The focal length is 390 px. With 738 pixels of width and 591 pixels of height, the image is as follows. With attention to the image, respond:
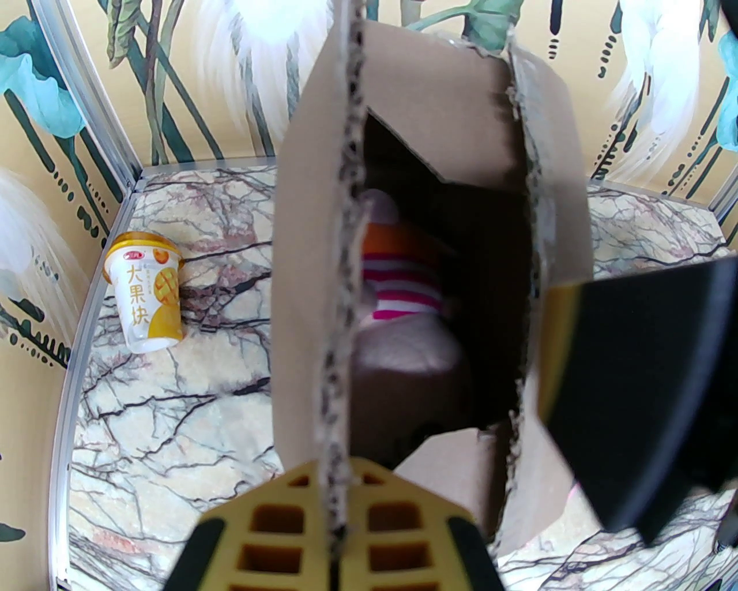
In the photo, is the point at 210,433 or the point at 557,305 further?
the point at 210,433

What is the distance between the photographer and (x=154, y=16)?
1.097 ft

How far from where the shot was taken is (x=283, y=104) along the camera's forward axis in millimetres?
469

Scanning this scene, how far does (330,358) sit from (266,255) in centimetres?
40.2

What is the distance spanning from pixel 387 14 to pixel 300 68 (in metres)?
0.13

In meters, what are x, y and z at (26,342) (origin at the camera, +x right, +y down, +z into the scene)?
(-0.383, 0.073, 0.351)

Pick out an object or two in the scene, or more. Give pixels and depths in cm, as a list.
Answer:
- plush toy (403, 282): 21.5 cm

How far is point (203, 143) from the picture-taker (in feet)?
1.74

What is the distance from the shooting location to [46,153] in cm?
36.5

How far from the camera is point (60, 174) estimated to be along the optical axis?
0.40 meters

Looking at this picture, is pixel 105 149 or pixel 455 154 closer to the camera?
pixel 455 154

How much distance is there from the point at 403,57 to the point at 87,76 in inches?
19.10

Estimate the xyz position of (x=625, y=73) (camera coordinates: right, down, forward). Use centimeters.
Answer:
(40.0, -28.9, 33.7)

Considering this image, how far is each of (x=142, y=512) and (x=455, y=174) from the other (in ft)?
1.32

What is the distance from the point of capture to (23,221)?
13.43 inches

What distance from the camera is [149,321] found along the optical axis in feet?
1.13

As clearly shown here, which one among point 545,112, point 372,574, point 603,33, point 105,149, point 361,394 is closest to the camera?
point 372,574

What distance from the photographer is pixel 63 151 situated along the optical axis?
15.71 inches
